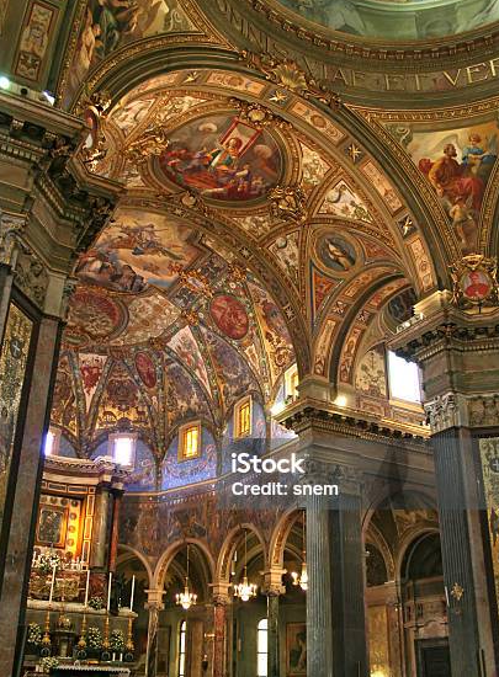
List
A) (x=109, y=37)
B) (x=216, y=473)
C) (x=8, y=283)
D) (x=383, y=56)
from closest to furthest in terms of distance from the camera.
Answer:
(x=8, y=283)
(x=109, y=37)
(x=383, y=56)
(x=216, y=473)

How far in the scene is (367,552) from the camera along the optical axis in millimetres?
25379

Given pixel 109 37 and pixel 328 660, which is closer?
pixel 109 37

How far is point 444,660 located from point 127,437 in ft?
44.4

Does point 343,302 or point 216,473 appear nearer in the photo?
point 343,302

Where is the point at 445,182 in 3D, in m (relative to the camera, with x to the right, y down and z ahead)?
(4.13, -3.29, 15.61)

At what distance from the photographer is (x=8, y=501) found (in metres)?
9.03

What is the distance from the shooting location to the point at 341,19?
48.9ft

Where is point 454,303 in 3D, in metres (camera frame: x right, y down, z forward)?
(4.13, -0.71, 14.89)

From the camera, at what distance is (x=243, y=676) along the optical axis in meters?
26.4

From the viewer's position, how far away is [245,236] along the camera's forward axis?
62.8 feet

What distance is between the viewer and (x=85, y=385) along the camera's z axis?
1092 inches

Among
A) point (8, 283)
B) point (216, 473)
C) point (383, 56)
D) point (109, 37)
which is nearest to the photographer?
point (8, 283)

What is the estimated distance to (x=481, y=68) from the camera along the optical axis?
48.1ft

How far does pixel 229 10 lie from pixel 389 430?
11.4m

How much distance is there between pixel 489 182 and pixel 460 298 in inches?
100.0

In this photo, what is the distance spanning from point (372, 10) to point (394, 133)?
253 centimetres

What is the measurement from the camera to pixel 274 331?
2130cm

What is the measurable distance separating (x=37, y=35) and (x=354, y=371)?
12243 millimetres

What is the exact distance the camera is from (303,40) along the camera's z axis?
1454 cm

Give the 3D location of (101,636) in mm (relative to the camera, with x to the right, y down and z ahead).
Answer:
(-4031, 8147, 19995)

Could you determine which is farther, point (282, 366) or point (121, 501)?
point (121, 501)

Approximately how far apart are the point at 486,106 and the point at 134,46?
7.10m
